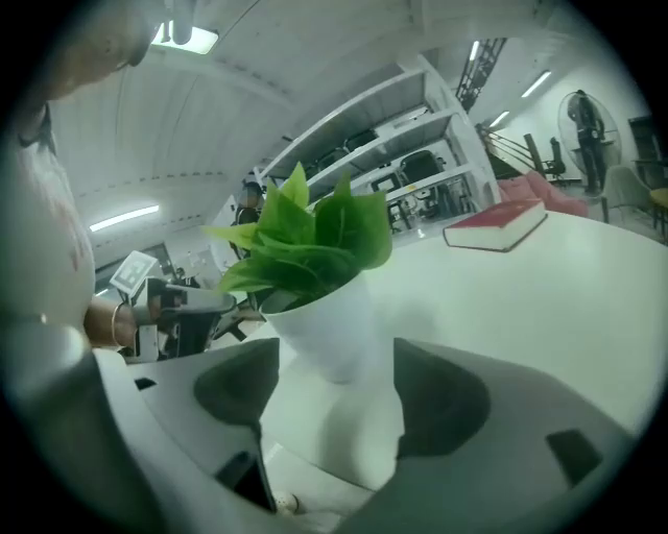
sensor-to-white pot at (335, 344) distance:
12.1 cm
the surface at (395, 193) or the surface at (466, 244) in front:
the surface at (466, 244)
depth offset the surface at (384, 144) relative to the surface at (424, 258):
65.4 cm
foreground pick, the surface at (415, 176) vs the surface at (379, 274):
the surface at (379, 274)
